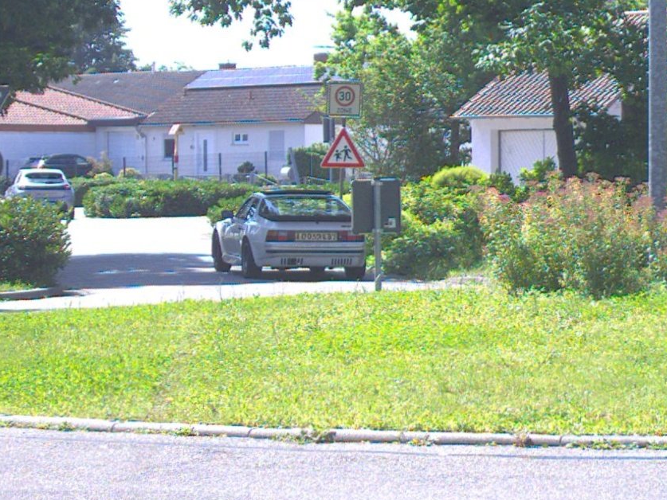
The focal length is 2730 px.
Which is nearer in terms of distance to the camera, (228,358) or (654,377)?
(654,377)

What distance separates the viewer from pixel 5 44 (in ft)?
142

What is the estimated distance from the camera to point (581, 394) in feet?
47.5

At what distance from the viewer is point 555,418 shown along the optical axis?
1350 centimetres

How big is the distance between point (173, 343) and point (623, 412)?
4.87 m

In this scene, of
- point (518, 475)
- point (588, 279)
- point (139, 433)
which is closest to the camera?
point (518, 475)

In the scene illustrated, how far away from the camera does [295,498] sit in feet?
38.0

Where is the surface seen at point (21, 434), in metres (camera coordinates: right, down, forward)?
(-1.58, 0.93, 13.92)

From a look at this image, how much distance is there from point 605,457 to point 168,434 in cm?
228

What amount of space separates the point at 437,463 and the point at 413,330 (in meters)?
4.72

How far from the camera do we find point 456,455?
42.2 feet

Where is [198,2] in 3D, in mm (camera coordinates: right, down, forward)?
(-2233, -4051, 45062)

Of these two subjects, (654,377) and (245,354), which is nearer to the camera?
(654,377)

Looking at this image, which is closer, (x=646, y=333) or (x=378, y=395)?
(x=378, y=395)

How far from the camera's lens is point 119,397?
14.9 metres

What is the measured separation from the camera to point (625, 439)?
13.0m

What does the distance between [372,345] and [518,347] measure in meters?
0.89

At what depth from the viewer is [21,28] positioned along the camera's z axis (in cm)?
4457

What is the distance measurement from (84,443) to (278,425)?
0.96 meters

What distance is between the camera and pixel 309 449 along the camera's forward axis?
43.0 feet

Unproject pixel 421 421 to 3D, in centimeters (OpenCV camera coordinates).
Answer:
(43, 84, 1342)

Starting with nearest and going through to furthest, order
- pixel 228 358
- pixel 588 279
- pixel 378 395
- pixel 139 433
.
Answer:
pixel 139 433 → pixel 378 395 → pixel 228 358 → pixel 588 279

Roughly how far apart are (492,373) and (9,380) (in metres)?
2.76
